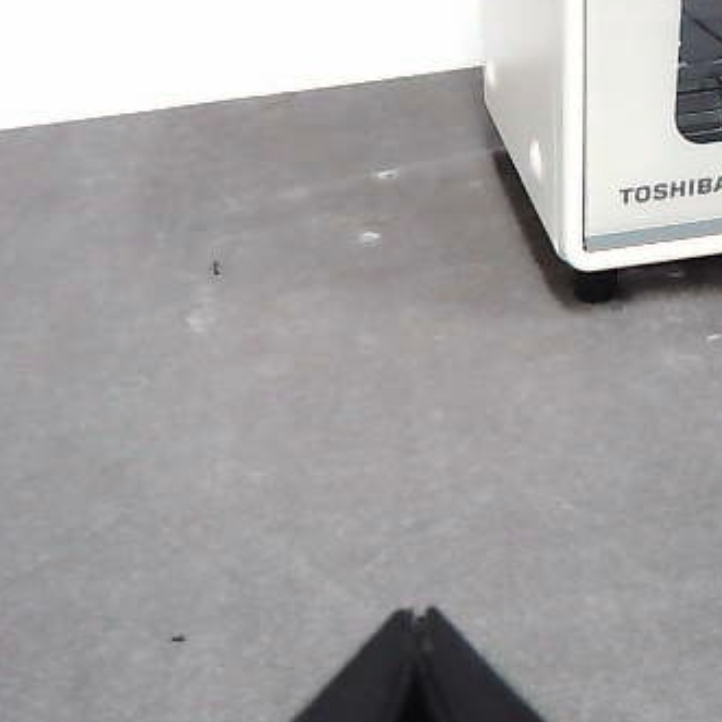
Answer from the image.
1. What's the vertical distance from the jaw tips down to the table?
10.4 cm.
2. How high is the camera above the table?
20.4 cm.
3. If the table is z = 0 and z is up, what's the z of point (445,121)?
0.0 cm.
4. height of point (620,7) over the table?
11.9 cm.
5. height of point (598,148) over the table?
7.0 cm.
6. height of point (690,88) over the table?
8.8 cm.
